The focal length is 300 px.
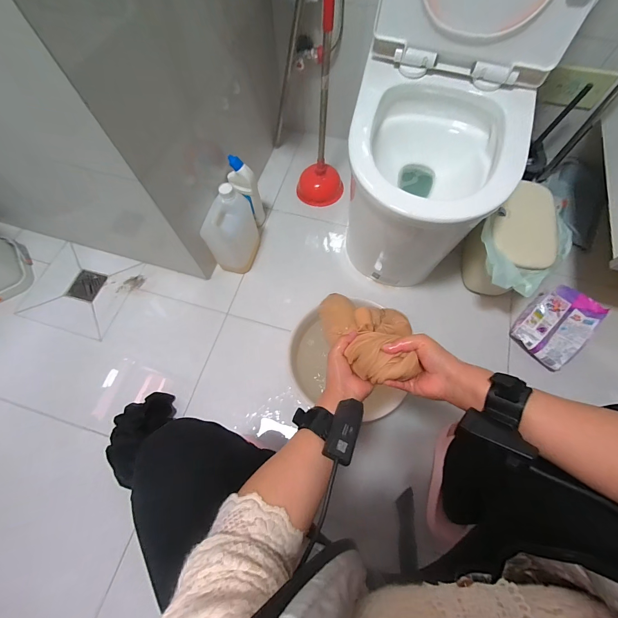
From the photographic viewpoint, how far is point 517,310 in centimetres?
87.0

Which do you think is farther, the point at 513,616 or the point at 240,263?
the point at 240,263

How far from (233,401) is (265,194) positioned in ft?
2.349

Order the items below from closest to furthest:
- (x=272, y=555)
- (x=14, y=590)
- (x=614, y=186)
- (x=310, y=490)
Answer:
(x=272, y=555), (x=310, y=490), (x=14, y=590), (x=614, y=186)

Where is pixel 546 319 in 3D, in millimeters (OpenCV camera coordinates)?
(634, 27, 800)

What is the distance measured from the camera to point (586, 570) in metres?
0.188

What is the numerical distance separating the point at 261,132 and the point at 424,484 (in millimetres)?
1193

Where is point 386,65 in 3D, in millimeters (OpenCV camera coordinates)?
(176, -555, 682)

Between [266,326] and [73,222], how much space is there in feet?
2.396

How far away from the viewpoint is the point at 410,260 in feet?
2.470

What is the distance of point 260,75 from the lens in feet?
3.257

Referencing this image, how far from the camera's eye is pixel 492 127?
682 mm

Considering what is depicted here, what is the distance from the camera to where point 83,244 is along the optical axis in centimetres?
98.4

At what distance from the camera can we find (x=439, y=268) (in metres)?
0.967

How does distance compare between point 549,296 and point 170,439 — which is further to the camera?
point 549,296

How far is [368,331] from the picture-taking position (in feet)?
1.451

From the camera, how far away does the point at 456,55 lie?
636mm

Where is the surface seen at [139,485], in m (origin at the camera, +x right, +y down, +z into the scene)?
(-0.354, 0.370, 0.627)

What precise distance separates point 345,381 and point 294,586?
286mm

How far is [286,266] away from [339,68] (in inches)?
24.66

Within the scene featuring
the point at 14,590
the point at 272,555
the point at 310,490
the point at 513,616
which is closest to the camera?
the point at 513,616

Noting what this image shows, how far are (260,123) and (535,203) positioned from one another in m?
0.894

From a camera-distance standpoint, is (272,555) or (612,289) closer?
(272,555)
